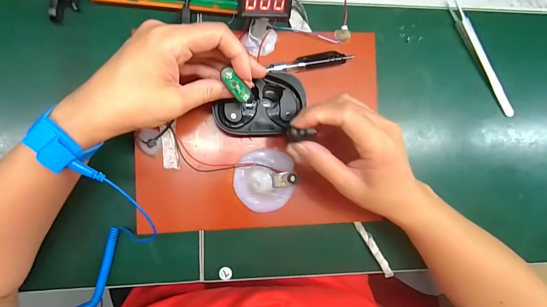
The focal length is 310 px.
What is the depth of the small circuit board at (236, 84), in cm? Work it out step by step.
Edges: (222, 69), (250, 101)
Actual size ~ 3.5 cm
Apparent size = sqrt((250 - 222)**2 + (101 - 69)**2) = 43 px
Distance from the camera = focal length * actual size / apparent size = 310 * 3.5 / 43 = 25.2 cm
